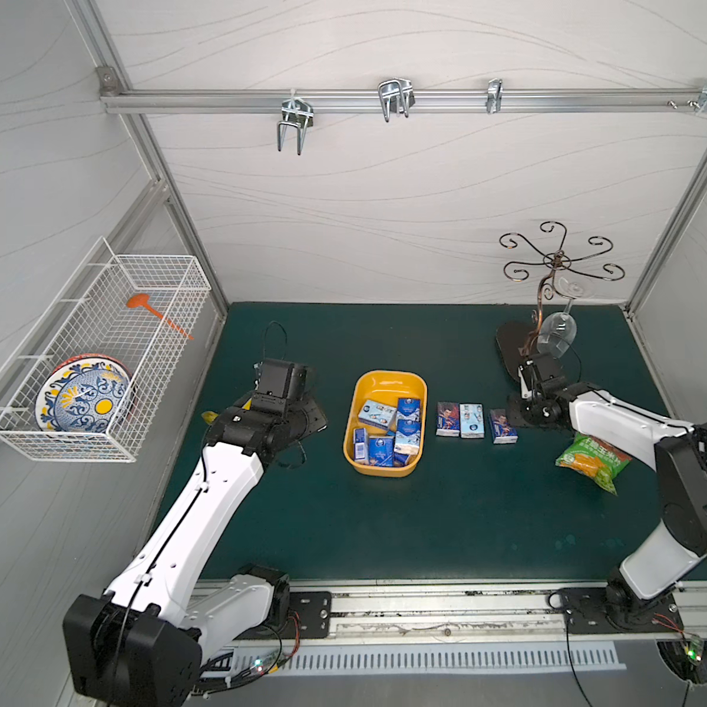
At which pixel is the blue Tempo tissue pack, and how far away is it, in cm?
(380, 449), 90.0 cm
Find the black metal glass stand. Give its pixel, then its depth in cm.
(516, 343), 111.5 cm
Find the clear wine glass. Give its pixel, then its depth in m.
(557, 335), 0.907 m
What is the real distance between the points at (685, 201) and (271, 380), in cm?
99.7
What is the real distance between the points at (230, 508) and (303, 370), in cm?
20.9
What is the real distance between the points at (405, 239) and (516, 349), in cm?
40.5
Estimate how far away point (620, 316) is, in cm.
123.9
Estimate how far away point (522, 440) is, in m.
0.96
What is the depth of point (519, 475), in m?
0.94
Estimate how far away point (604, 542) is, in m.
0.83
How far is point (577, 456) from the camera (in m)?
0.89
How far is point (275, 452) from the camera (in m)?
0.55
